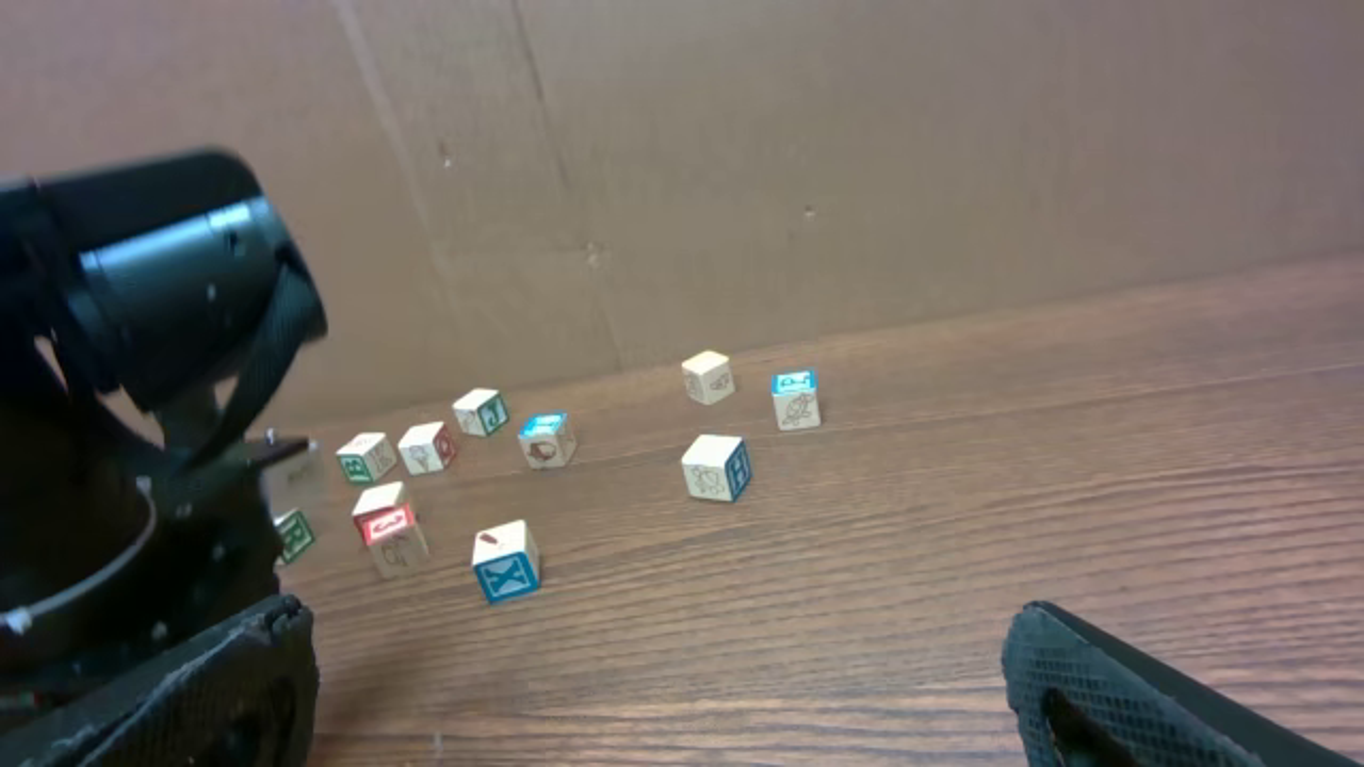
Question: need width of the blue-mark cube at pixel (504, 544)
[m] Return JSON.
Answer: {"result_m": 0.036}

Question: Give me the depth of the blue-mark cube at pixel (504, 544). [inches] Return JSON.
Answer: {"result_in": 15.6}

